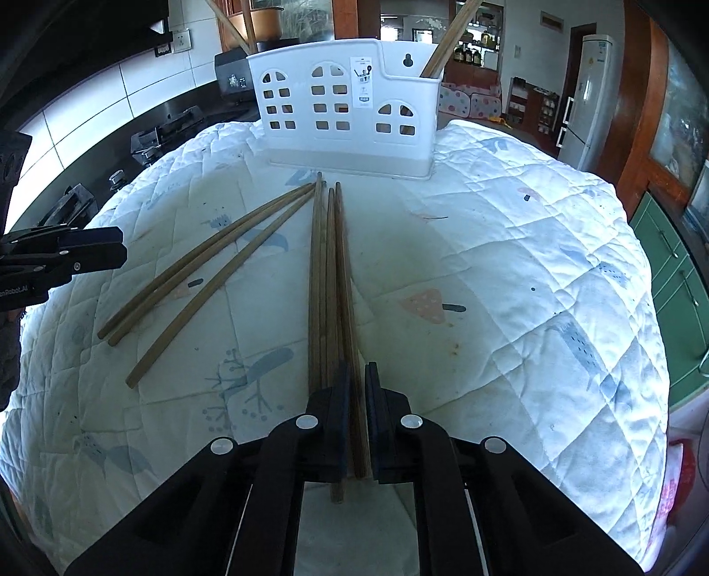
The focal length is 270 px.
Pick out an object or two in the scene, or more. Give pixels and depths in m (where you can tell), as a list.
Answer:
- holder [346, 107]: 0.206 m
- tabletop [510, 266]: 0.175 m
- white refrigerator [590, 93]

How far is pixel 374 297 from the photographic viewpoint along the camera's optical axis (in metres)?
0.164

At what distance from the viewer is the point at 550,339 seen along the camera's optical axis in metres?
0.137

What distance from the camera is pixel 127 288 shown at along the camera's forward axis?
0.601 ft

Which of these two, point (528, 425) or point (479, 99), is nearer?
point (528, 425)

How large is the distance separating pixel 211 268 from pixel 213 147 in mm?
322

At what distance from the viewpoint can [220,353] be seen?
0.474 ft

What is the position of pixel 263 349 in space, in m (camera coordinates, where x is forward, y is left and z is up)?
(0.145, 0.050, -0.027)

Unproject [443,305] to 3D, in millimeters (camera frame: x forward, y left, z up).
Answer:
(158, -54, -2)

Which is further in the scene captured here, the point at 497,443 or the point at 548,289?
the point at 548,289

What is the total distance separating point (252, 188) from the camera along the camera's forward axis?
0.846 feet

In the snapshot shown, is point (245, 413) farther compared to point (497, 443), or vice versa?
point (245, 413)

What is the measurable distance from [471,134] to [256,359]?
38.9 centimetres

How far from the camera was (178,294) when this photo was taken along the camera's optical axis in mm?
174

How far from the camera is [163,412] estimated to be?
0.121m

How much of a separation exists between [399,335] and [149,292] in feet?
0.639

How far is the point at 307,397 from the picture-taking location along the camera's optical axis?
0.421 ft

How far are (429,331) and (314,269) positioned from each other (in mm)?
83
